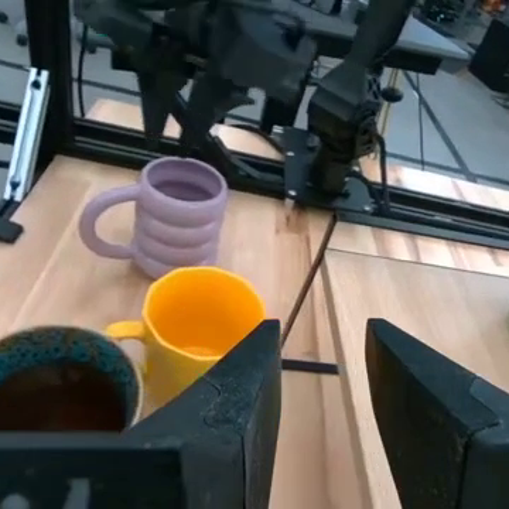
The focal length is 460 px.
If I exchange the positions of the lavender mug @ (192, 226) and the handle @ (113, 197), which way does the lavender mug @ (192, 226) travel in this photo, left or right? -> left
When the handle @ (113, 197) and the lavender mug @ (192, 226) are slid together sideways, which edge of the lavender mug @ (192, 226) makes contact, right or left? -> left
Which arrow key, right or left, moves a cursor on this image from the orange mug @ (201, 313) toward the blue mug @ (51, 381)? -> left
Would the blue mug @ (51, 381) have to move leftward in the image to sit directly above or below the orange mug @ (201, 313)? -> no
